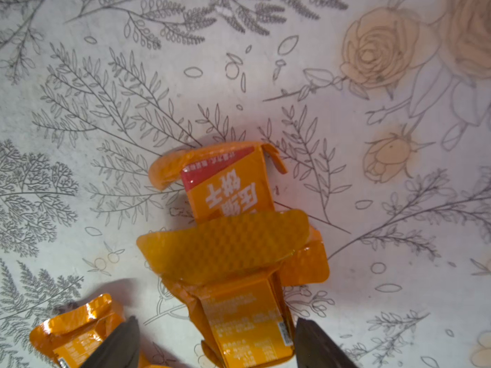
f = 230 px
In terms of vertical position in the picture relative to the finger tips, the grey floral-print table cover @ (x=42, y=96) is further up.
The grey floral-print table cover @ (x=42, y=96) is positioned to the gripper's left.
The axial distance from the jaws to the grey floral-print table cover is 5.9 centimeters.
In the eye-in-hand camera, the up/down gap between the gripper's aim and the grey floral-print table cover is 8.1 centimeters up.
